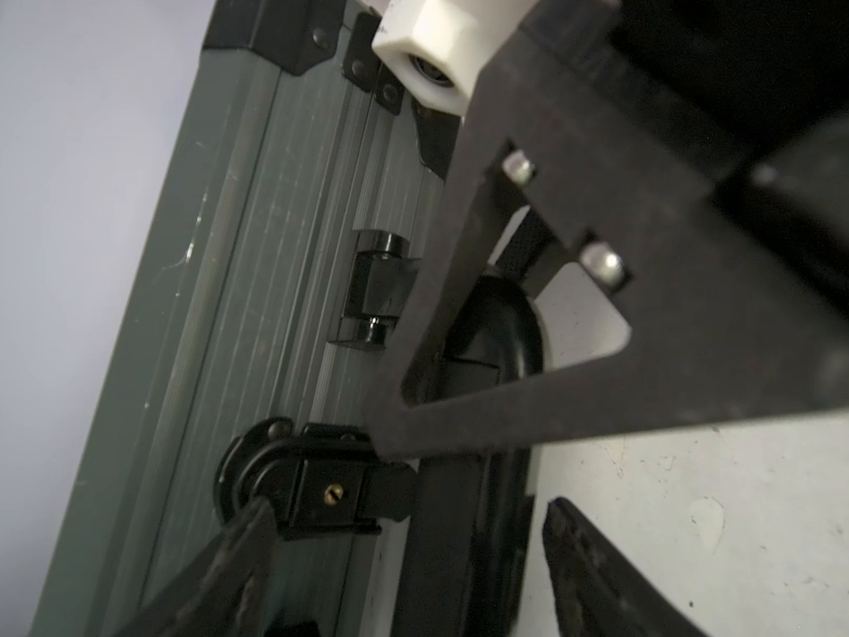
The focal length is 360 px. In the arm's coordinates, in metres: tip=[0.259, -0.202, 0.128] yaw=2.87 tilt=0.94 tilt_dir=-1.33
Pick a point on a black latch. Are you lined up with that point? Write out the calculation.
Black latch: pixel (321, 491)
Spot straight below the gripper: (416, 515)
Offset right in the picture: about -0.029 m
Offset up in the picture: about 0.004 m
Picture right, in the arm's axes = (cos(yaw), sin(yaw)) = (cos(2.87), sin(2.87)) = (-0.963, 0.268)
Picture up, in the arm's axes = (-sin(yaw), cos(yaw)) = (-0.268, -0.963)
Move = offset right * picture right + offset up * picture up = -0.029 * (-0.963, 0.268) + 0.004 * (-0.268, -0.963) = (0.027, -0.012) m
New position = tip + move = (0.259, -0.202) + (0.027, -0.012) = (0.286, -0.214) m
Distance to move = sqrt(0.027^2 + (-0.012)^2) = 0.030 m
Lined up (within 0.02 m)? 0.030 >= 0.02, so no
